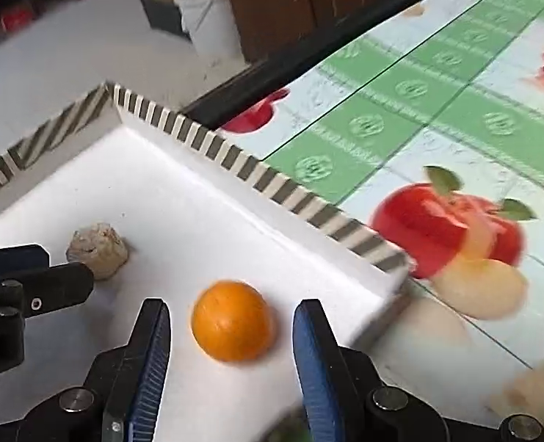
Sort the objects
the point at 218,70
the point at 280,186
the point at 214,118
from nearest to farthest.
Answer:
the point at 280,186, the point at 214,118, the point at 218,70

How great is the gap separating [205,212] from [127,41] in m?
2.358

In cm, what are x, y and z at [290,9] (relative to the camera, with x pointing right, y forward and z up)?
(7.5, 141.9, 71.5)

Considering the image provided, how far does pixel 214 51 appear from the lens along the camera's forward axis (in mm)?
1835

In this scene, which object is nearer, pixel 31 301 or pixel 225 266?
pixel 31 301

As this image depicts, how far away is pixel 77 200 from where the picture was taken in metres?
0.259

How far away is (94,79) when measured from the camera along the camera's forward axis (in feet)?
6.661

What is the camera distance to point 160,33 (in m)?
2.228

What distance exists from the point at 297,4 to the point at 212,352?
4.714 feet

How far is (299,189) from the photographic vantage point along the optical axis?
199mm

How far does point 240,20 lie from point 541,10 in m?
1.467

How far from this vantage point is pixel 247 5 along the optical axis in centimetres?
155.1

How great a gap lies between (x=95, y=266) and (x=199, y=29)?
177.0cm

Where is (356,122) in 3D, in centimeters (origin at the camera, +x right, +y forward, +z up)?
(5.5, 28.3, 6.3)

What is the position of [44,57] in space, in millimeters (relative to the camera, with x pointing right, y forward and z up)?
(-1400, 2425, 1015)

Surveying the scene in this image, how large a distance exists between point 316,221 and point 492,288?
0.294 feet

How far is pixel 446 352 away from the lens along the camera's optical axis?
17.9 cm

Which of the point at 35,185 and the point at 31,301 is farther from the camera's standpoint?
the point at 35,185

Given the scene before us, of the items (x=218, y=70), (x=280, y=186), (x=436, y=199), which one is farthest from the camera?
(x=218, y=70)

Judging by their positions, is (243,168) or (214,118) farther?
(214,118)

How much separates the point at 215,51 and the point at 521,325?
1860mm

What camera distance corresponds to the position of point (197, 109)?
12.25 inches

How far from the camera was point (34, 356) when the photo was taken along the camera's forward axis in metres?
0.197
